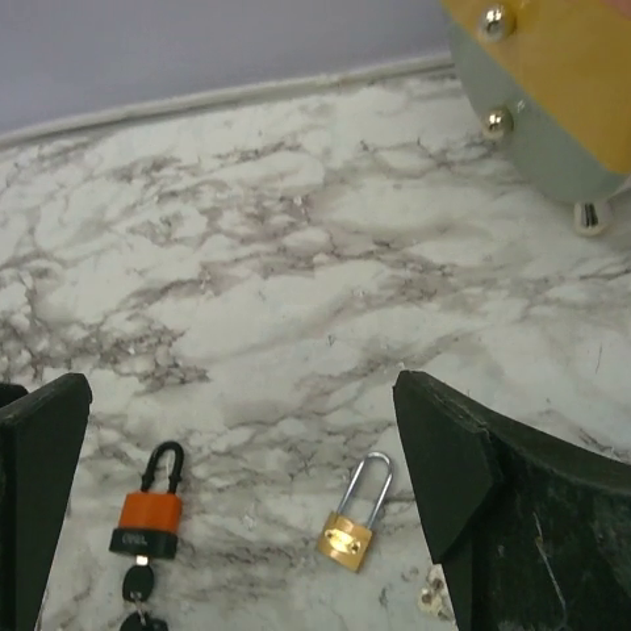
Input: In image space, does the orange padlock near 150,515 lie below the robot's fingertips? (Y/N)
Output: Y
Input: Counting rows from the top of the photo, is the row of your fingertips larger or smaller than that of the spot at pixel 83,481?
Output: smaller
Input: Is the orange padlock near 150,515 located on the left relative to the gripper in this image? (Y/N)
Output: Y
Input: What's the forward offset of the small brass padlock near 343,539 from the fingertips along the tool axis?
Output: 1.5 centimetres
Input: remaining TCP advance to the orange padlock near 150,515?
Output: 4.3 centimetres
